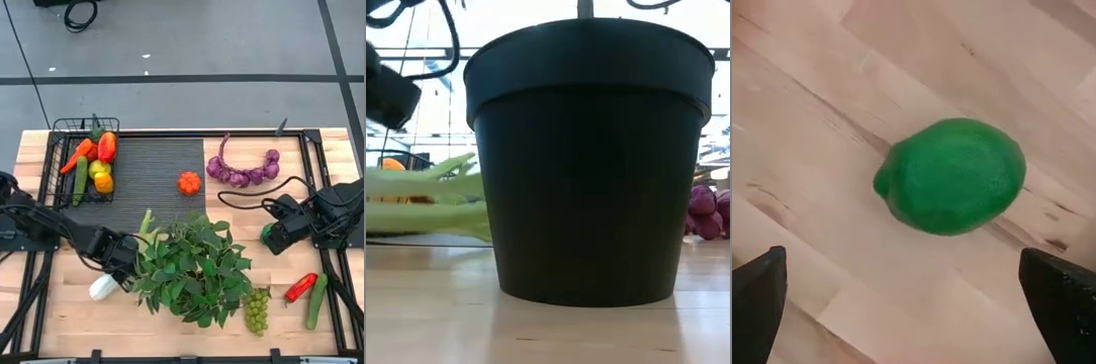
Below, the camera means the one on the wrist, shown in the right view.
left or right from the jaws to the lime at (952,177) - Right
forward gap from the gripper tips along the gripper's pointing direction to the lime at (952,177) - 8.6 cm
